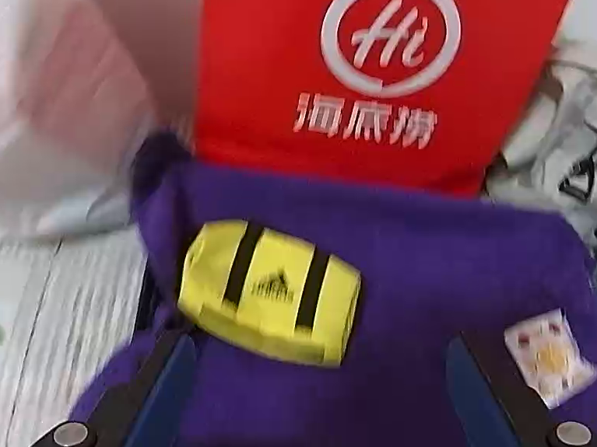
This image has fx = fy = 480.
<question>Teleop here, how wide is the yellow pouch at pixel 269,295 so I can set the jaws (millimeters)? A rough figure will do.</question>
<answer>About 109mm.</answer>
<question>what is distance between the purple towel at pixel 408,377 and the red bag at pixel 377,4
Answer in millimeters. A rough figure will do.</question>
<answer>About 229mm.</answer>
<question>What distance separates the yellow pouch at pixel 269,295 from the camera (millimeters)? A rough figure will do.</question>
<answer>About 291mm.</answer>
